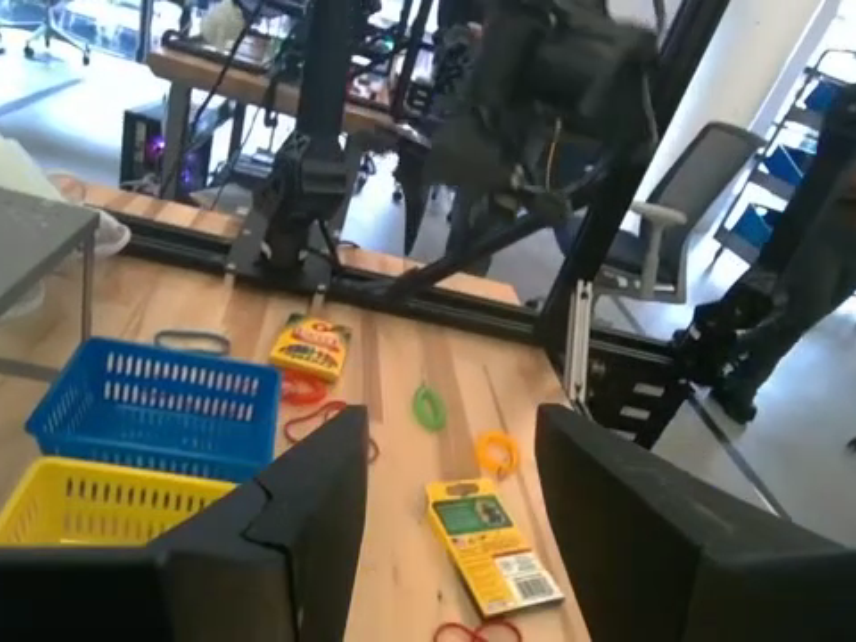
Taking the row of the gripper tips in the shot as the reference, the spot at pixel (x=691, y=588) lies below it.
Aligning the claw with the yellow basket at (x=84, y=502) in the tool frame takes 20.7 cm left and 16.4 cm down.
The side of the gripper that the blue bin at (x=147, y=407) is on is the left.
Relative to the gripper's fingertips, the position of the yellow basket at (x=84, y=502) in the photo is lower.
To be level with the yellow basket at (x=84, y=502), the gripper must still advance 19.4 cm.
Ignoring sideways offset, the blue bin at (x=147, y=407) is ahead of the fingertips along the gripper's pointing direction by 32.0 cm.
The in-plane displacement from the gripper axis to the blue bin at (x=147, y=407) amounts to 22.2 cm left and 16.6 cm down.
